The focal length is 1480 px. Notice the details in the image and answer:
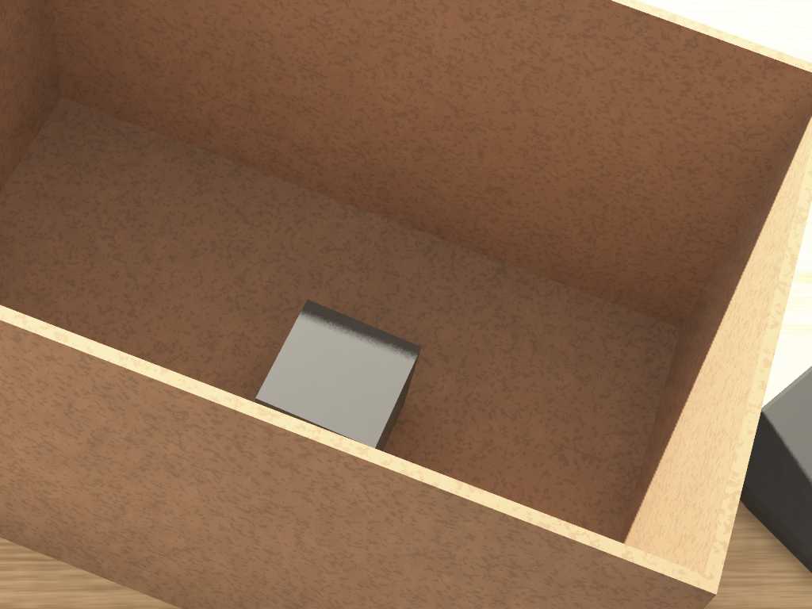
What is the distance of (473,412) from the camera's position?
0.605 meters

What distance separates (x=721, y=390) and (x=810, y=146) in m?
0.086

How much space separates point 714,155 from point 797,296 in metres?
0.139

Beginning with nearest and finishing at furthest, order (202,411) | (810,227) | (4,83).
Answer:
(202,411)
(4,83)
(810,227)

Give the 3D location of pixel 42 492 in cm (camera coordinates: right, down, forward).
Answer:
(-12.3, 6.3, 50.0)

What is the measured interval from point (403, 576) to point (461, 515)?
0.183 feet

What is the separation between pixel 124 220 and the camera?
62.9cm

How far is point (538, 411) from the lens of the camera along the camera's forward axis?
60.9cm

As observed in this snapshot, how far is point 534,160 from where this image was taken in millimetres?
585

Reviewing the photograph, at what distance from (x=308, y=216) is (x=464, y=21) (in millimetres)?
140

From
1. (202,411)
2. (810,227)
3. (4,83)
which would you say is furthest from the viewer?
(810,227)

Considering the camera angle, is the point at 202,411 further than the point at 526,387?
No

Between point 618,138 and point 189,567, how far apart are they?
0.223 m

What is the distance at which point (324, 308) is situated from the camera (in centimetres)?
56.5

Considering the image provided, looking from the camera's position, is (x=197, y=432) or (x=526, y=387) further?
(x=526, y=387)

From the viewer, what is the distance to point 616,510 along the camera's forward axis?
23.26 inches

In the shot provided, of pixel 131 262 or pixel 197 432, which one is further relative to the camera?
pixel 131 262

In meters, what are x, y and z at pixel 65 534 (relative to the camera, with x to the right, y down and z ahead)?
(-0.121, 0.082, 0.525)

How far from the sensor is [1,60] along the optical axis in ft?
1.888

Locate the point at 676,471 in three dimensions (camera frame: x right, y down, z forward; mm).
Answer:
(93, 57, 509)

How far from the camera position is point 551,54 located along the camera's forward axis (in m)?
0.535

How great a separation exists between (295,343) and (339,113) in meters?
0.105

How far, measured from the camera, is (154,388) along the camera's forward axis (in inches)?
16.11
